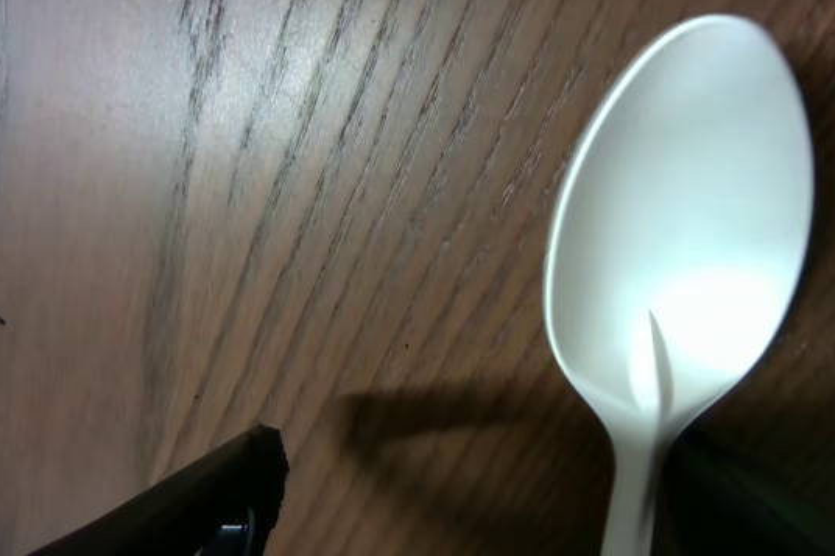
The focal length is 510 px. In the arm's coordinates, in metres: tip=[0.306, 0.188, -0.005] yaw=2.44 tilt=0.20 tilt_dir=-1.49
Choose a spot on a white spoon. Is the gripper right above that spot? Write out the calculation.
White spoon: at (679, 228)
Spot straight below the gripper: (470, 429)
Error right in the image ≈ 0.034 m
Error up in the image ≈ 0.045 m
Image right, in the arm's axes = (cos(yaw), sin(yaw)) = (cos(2.44), sin(2.44)) = (-0.764, 0.645)
Image up, in the arm's axes = (-sin(yaw), cos(yaw)) = (-0.645, -0.764)
Move = error right * image right + error up * image up = 0.034 * (-0.764, 0.645) + 0.045 * (-0.645, -0.764) = (-0.055, -0.012) m
Target = tip + move = (0.306, 0.188) + (-0.055, -0.012) = (0.251, 0.176) m
Distance to move = sqrt((-0.055)^2 + (-0.012)^2) = 0.056 m
Lined up (within 0.02 m)? 0.056 >= 0.02, so no
